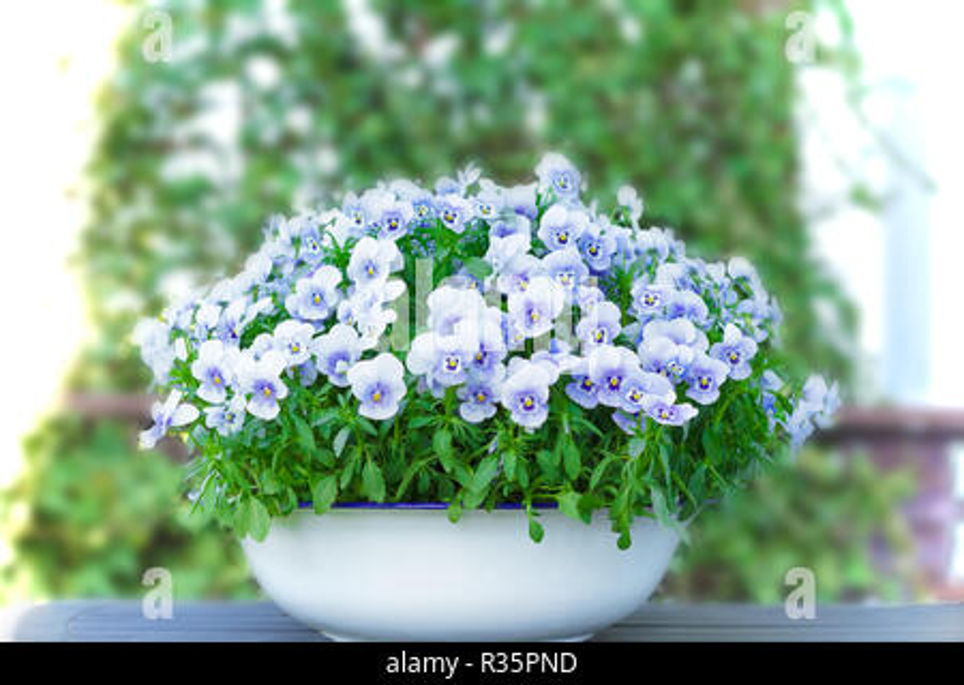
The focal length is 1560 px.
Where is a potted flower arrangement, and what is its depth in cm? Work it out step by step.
Location: (470, 405)
Endpoints: (142, 437), (823, 386)
Size in the image = √((823 − 142)² + (437 − 386)²) = 683 px
Actual size ≈ 43.3 cm
Depth = focal length × actual size / size in the image = 1560 × 43.3 / 683 = 98.9 cm
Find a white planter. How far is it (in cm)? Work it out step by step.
Location: (457, 574)
Endpoints: (251, 566), (663, 574)
Size in the image = √((663 − 251)² + (574 − 566)²) = 412 px
Actual size ≈ 26.0 cm
Depth = focal length × actual size / size in the image = 1560 × 26.0 / 412 = 98.4 cm
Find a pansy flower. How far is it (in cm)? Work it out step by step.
Location: (262, 384)
Endpoints: (262, 356), (266, 420)
Size in the image = √((266 − 262)² + (420 − 356)²) = 64 px
Actual size ≈ 4.0 cm
Depth = focal length × actual size / size in the image = 1560 × 4.0 / 64 = 97.5 cm
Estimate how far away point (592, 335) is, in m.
0.97
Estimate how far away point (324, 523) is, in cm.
99.0
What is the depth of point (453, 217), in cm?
103.0
